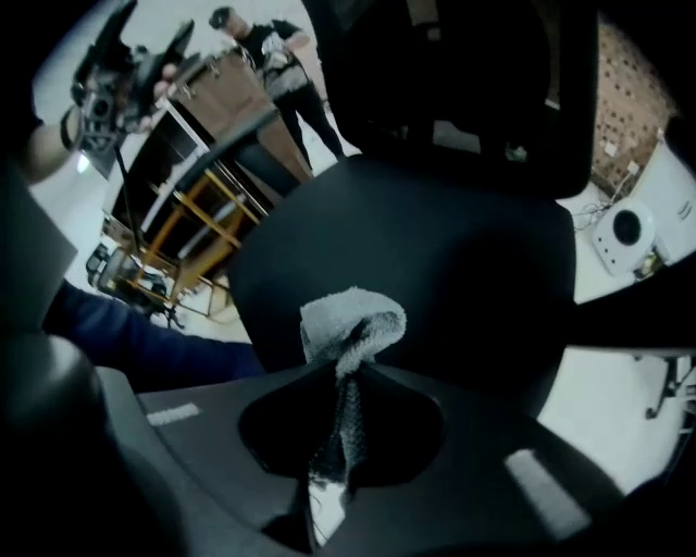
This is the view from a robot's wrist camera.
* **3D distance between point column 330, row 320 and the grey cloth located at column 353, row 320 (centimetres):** 1.5
